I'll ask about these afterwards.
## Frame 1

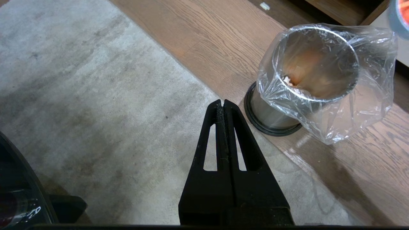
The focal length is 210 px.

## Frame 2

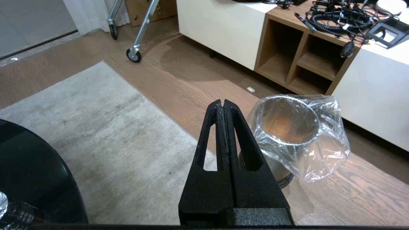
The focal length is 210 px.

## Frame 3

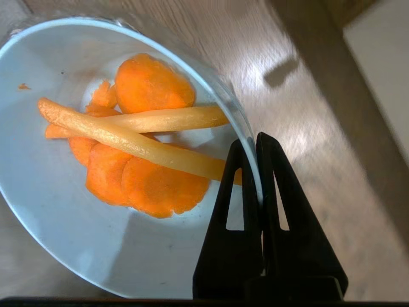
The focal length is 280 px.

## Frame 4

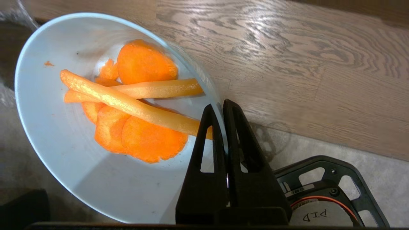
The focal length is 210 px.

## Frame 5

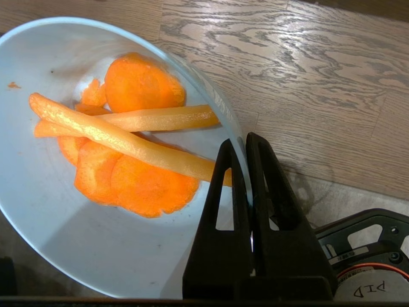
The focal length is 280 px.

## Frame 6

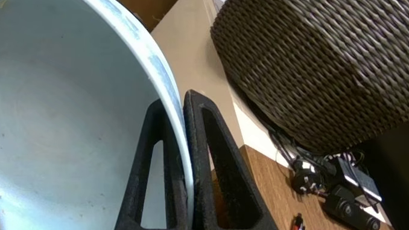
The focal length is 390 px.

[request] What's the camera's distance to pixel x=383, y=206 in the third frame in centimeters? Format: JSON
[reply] {"estimate_cm": 57.0}
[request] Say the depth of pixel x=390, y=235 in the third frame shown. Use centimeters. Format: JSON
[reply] {"estimate_cm": 57.8}
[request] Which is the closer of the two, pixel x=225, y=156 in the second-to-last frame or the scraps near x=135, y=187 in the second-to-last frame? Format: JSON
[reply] {"estimate": "pixel x=225, y=156 in the second-to-last frame"}
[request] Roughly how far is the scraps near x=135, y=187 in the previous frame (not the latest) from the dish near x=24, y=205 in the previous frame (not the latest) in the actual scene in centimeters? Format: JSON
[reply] {"estimate_cm": 7.2}
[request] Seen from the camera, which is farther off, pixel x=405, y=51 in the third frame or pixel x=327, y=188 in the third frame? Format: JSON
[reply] {"estimate": "pixel x=327, y=188 in the third frame"}
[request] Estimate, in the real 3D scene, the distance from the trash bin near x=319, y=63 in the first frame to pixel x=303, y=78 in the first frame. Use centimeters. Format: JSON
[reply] {"estimate_cm": 9.1}
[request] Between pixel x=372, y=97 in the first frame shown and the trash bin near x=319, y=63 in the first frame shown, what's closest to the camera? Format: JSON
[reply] {"estimate": "pixel x=372, y=97 in the first frame shown"}
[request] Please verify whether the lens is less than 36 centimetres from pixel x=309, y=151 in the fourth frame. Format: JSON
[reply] {"estimate": false}
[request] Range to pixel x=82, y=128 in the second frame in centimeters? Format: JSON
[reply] {"estimate_cm": 103.5}
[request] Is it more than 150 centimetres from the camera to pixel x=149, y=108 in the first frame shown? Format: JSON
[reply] {"estimate": false}
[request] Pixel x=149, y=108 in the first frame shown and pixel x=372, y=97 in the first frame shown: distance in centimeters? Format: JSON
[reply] {"estimate_cm": 67.7}
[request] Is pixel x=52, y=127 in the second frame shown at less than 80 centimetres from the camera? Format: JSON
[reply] {"estimate": false}
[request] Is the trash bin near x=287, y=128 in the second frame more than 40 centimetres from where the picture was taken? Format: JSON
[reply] {"estimate": true}
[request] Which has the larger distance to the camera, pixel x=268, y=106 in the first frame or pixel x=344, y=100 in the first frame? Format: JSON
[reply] {"estimate": "pixel x=268, y=106 in the first frame"}
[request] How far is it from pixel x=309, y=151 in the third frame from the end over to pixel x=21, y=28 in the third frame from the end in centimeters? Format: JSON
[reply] {"estimate_cm": 100.5}
